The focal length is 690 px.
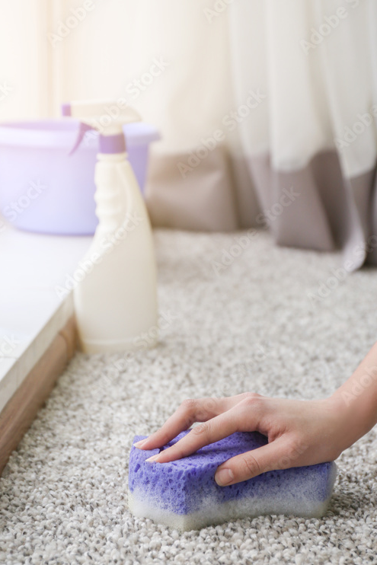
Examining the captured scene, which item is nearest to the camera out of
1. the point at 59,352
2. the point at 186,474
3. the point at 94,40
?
the point at 186,474

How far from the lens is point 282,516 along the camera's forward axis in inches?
25.3

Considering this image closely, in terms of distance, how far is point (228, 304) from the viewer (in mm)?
1208

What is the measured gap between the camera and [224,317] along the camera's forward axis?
1.15 metres

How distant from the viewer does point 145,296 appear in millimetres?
989

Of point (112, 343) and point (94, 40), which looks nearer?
point (112, 343)

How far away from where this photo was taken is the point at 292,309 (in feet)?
3.91

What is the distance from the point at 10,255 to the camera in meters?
1.21

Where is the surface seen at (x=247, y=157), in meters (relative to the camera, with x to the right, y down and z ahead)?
(0.14, -0.29, 1.58)

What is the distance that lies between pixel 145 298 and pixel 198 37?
0.80 meters

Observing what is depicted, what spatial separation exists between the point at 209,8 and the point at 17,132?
58 centimetres

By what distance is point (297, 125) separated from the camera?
1473 mm

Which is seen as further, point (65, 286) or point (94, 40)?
point (94, 40)

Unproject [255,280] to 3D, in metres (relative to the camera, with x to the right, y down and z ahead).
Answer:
(0.13, 0.00, 1.34)

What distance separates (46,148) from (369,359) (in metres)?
0.79

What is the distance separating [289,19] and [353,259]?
20.0 inches

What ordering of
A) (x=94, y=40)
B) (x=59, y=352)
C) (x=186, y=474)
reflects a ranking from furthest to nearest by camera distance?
1. (x=94, y=40)
2. (x=59, y=352)
3. (x=186, y=474)

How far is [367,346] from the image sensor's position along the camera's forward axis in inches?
41.2

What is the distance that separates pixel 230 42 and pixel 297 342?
818 mm

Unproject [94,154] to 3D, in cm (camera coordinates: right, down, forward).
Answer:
(-17, -23, 125)

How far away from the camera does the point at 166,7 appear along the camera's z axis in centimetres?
151

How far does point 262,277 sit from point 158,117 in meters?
0.49
